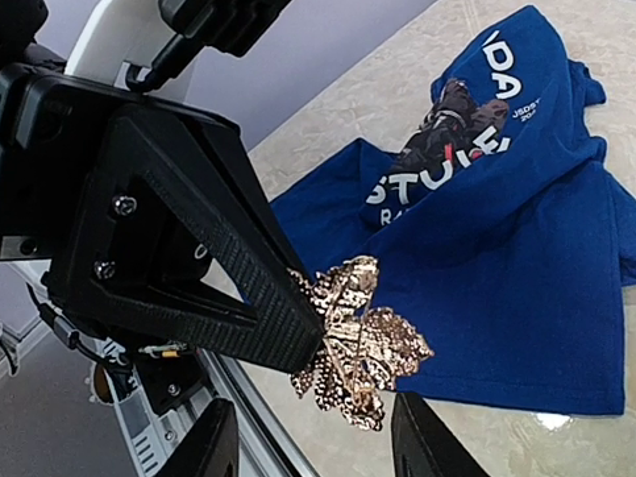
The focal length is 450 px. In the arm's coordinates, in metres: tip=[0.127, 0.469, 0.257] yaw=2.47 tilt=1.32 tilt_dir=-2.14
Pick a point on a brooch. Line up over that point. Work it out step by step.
Brooch: pixel (357, 337)
Going straight down, the gripper lands: below the image
Error right in the image: about 0.015 m
Error up in the image: about 0.013 m
Image right, in the arm's axes = (cos(yaw), sin(yaw)) = (cos(2.47), sin(2.47)) = (-0.783, 0.622)
Image up, in the arm's axes = (-sin(yaw), cos(yaw)) = (-0.622, -0.783)
Move = error right * image right + error up * image up = 0.015 * (-0.783, 0.622) + 0.013 * (-0.622, -0.783) = (-0.020, -0.001) m
New position = tip + move = (0.127, 0.469) + (-0.020, -0.001) = (0.107, 0.468) m
Length of the move = sqrt((-0.020)^2 + (-0.001)^2) = 0.02002 m
Lined up before moving (within 0.02 m)? 0.02002 >= 0.02, so no
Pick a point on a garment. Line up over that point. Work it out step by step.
Garment: pixel (526, 287)
Going straight down, the gripper lands: below the image
Error right in the image: about 0.093 m
Error up in the image: about 0.151 m
Image right, in the arm's axes = (cos(yaw), sin(yaw)) = (cos(2.47), sin(2.47)) = (-0.783, 0.622)
Image up, in the arm's axes = (-sin(yaw), cos(yaw)) = (-0.622, -0.783)
Move = error right * image right + error up * image up = 0.093 * (-0.783, 0.622) + 0.151 * (-0.622, -0.783) = (-0.167, -0.060) m
New position = tip + move = (0.127, 0.469) + (-0.167, -0.060) = (-0.040, 0.409) m
Length of the move = sqrt((-0.167)^2 + (-0.060)^2) = 0.177 m
Lined up before moving (within 0.02 m)? 0.177 >= 0.02, so no
